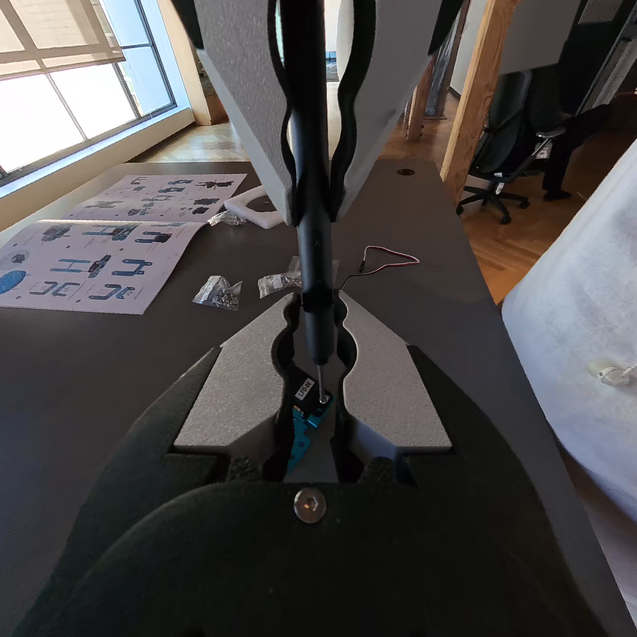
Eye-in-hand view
Of the two, the office chair @ (500, 165) and the small black servo @ (305, 388), the one nearest the camera is the small black servo.
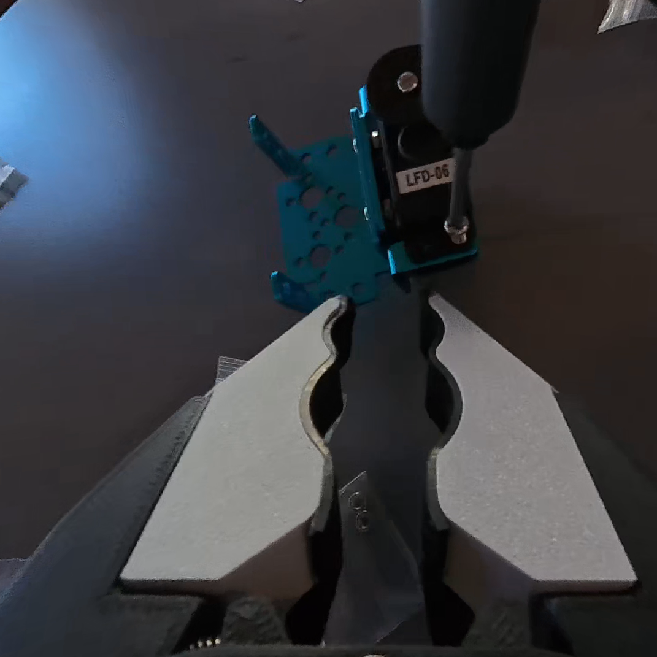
Of the two, the blue metal bracket @ (333, 226) and the black servo @ (422, 194), the one nearest the camera is the black servo.
